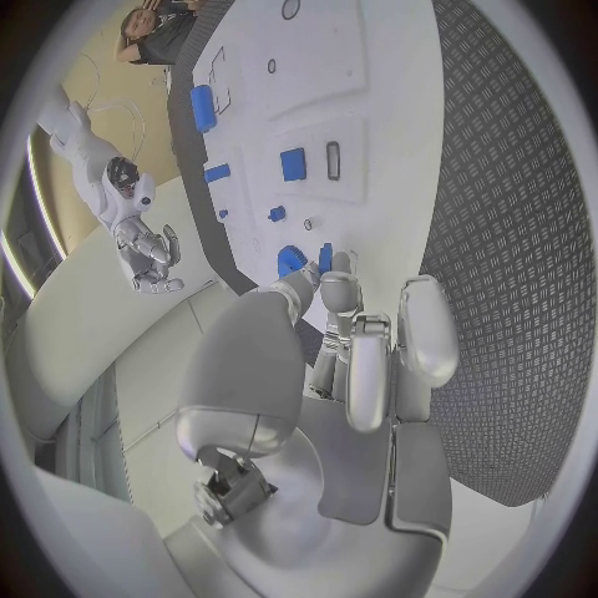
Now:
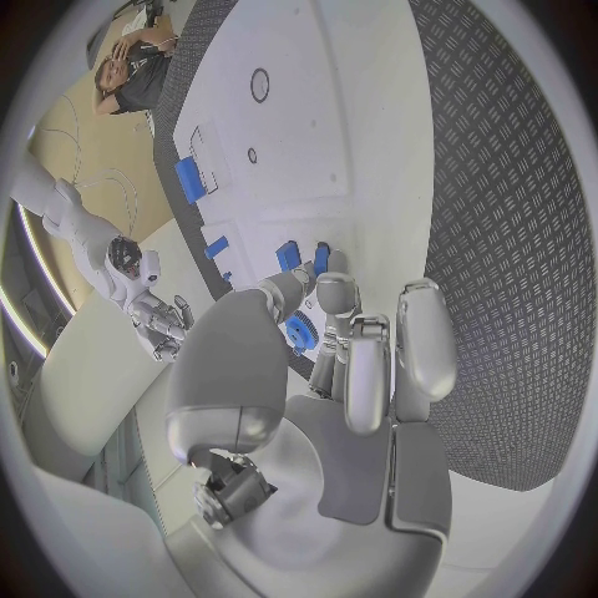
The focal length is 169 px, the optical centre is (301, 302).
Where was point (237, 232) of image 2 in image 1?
[241, 159]
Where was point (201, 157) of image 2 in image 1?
[218, 81]
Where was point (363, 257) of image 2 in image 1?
[374, 159]
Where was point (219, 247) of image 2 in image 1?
[220, 174]
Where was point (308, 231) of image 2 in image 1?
[318, 133]
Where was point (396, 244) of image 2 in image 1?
[411, 143]
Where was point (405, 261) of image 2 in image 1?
[420, 161]
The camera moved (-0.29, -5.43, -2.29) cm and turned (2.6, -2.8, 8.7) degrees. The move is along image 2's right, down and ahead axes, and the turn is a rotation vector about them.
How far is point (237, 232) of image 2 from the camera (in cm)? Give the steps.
In image 1: (241, 159)
Lens distortion: too large to triangulate
Estimated depth ≈ 22.5 cm
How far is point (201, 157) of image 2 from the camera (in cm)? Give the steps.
In image 1: (218, 81)
Lens distortion: too large to triangulate
Estimated depth ≈ 15.9 cm
